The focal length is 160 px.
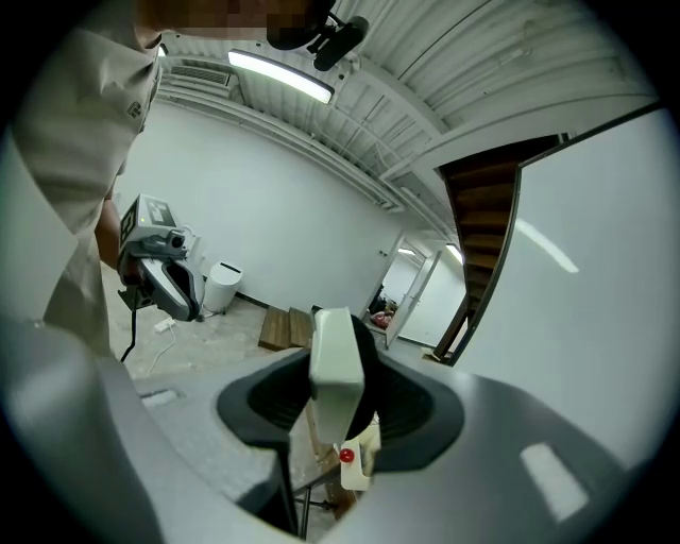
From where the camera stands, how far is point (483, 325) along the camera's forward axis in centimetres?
24.2

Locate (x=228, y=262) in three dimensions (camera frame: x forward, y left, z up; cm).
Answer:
(210.9, 168.6, 13.1)

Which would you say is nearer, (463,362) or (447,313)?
(463,362)

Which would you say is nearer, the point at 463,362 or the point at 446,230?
the point at 463,362

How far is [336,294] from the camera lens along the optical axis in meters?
2.845

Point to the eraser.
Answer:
(334, 366)

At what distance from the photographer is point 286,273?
8.253ft

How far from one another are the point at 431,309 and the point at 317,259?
9.939ft

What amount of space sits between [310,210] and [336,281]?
125.6 centimetres

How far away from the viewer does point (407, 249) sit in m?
3.417

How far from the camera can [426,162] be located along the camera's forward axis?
1.388m

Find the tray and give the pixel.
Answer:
[361,465]

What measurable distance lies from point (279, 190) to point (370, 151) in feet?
4.854

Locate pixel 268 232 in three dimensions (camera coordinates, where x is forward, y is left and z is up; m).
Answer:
(2.320, 1.138, 0.614)

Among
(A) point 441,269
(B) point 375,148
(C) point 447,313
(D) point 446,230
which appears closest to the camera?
(B) point 375,148

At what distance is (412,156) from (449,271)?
3.137 m

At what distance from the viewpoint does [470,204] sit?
1.435m

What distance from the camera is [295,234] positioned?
2.451 meters

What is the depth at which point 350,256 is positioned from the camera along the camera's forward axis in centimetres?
277.8
